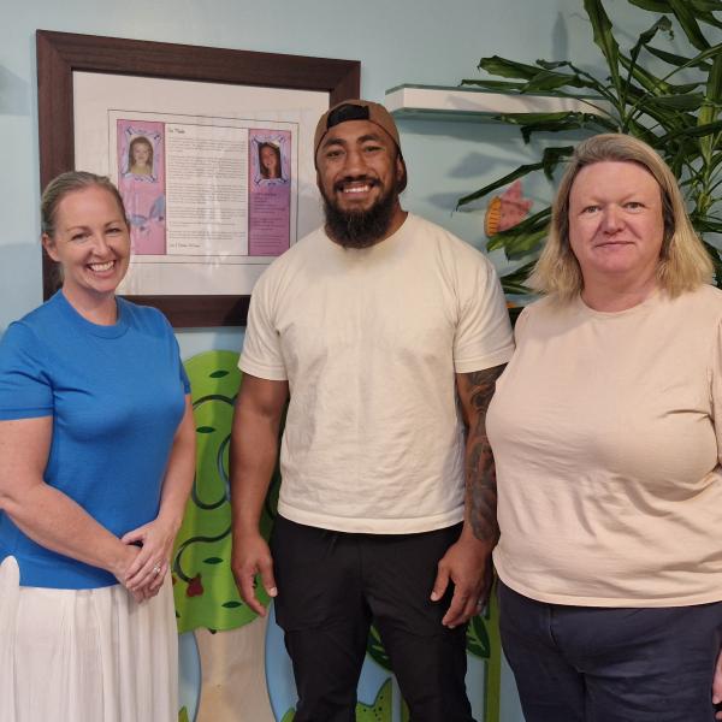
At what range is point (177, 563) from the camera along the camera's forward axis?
82.6 inches

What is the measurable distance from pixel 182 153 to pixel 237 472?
0.75 meters

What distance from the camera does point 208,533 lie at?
2.12 m

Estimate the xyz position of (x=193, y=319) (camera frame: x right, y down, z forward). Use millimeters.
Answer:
(-403, -100, 2047)

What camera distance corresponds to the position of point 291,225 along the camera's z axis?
2119 mm

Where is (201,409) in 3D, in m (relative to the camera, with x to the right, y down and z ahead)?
(-0.39, 0.12, 2.09)

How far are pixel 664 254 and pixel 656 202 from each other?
90 mm

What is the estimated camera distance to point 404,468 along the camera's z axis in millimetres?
1782

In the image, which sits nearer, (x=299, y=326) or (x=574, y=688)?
(x=574, y=688)

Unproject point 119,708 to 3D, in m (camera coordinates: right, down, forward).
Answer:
(-0.45, 0.65, 1.60)

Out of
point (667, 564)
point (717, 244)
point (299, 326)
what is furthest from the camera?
point (717, 244)

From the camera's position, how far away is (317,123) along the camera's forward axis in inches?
82.3

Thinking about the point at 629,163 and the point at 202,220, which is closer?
the point at 629,163

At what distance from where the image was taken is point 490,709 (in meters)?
2.33

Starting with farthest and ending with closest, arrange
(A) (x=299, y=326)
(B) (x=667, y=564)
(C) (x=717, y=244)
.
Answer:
1. (C) (x=717, y=244)
2. (A) (x=299, y=326)
3. (B) (x=667, y=564)

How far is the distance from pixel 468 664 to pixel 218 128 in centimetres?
154

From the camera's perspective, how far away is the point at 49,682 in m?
1.51

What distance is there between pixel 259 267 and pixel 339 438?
1.77 ft

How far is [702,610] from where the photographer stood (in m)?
1.40

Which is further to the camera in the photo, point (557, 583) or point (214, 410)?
point (214, 410)

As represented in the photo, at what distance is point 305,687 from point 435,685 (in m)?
0.29

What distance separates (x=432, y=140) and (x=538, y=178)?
0.32 meters

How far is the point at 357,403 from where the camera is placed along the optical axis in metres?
1.79
